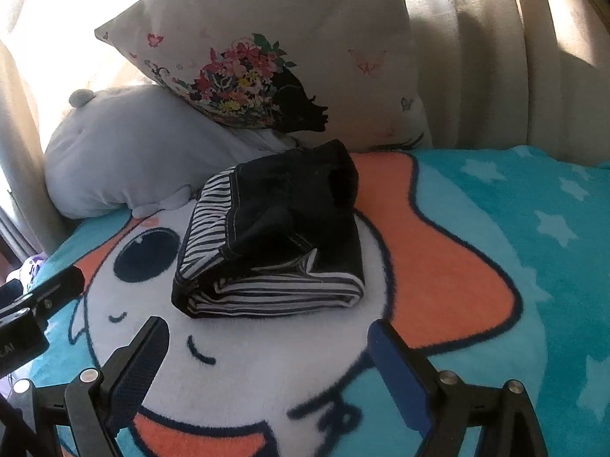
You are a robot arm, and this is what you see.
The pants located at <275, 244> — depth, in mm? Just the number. 182
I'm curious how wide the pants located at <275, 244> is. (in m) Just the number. 0.137
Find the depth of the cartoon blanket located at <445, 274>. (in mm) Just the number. 174
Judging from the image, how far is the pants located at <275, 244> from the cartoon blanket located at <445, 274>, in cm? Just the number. 13.3
